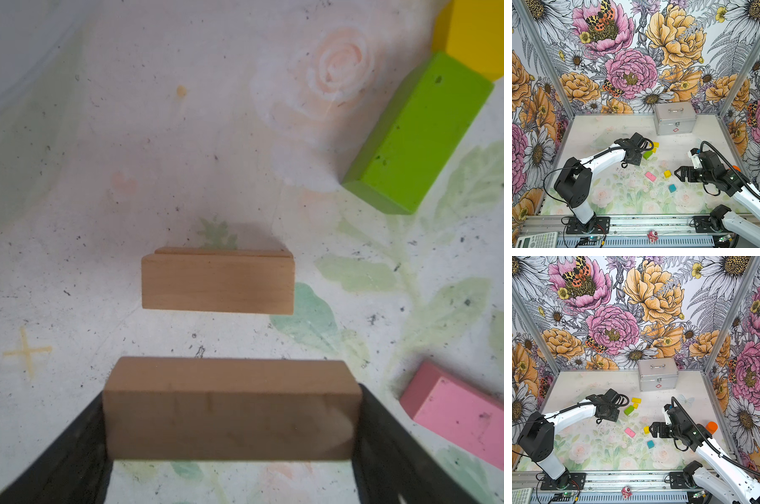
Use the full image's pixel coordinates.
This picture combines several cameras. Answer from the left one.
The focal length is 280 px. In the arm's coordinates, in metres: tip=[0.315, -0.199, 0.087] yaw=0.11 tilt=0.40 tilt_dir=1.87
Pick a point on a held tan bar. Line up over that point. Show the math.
Held tan bar: at (232, 410)
Where the gripper would land: (231, 406)
Error right in the picture ≈ 0.001 m
Error up in the picture ≈ 0.007 m
Picture right, in the arm's axes = (cos(yaw), sin(yaw)) = (cos(0.11), sin(0.11)) = (0.994, 0.110)
Picture up, in the arm's axes = (-sin(yaw), cos(yaw)) = (-0.110, 0.994)
Move = error right · picture right + error up · picture up = 0.001 · (0.994, 0.110) + 0.007 · (-0.110, 0.994) = (0.000, 0.007) m
Goal = tip + move = (0.315, -0.199) + (0.000, 0.007) = (0.315, -0.192) m
Length of the move = √(0.000² + 0.007²) = 0.007 m
Lined up to begin with (within 0.02 m)? 0.007 < 0.02, so yes
